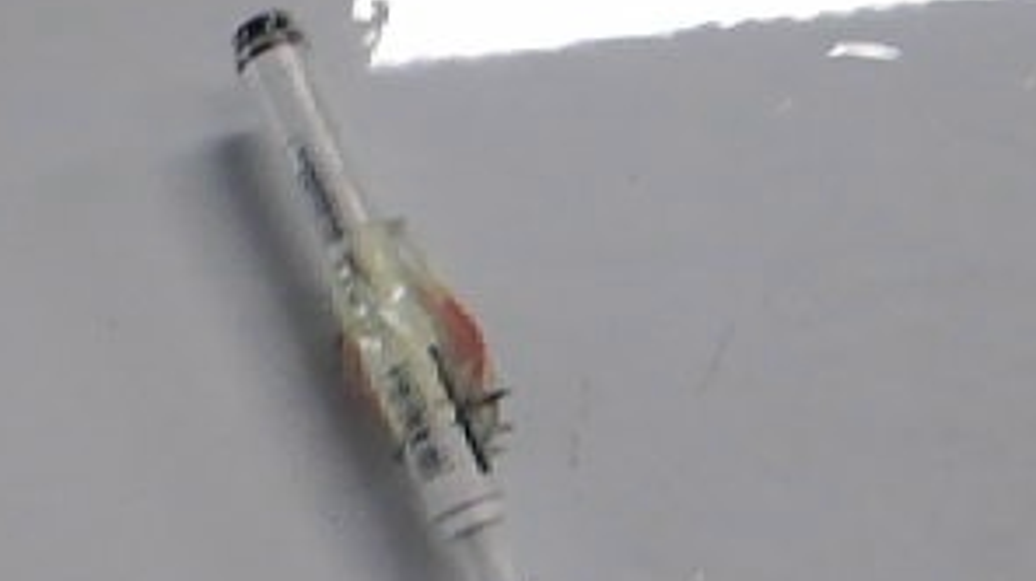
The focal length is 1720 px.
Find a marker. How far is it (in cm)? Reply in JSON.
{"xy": [421, 369], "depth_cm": 33.3}
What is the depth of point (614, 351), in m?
0.361
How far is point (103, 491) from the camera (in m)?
0.351
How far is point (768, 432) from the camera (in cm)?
35.7
